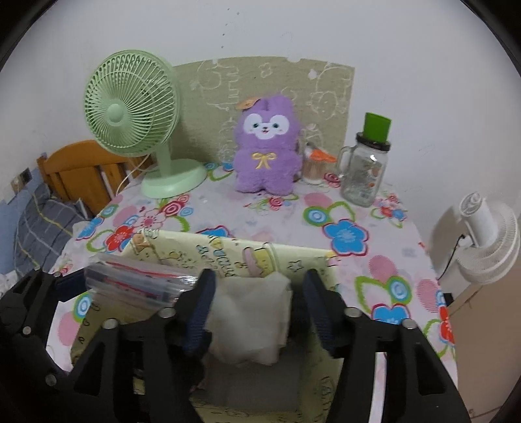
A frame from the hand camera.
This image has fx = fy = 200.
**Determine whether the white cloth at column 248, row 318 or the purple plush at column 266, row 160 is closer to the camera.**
the white cloth

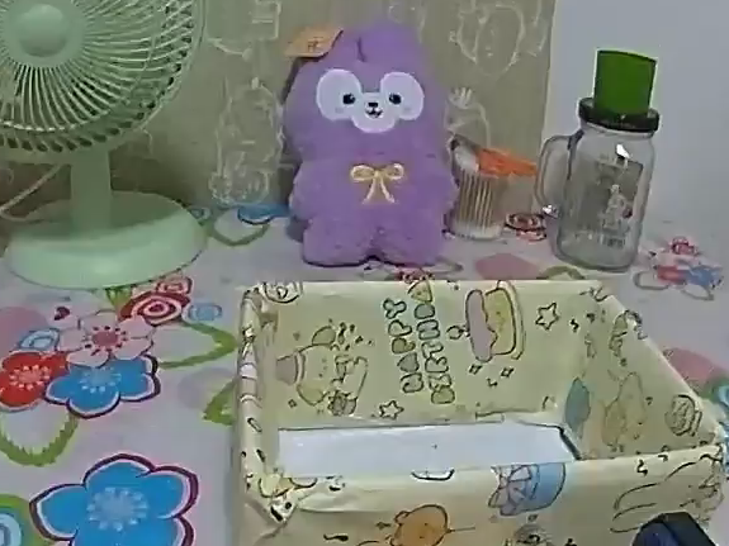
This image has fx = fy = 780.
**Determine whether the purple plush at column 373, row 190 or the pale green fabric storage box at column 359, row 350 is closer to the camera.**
the pale green fabric storage box

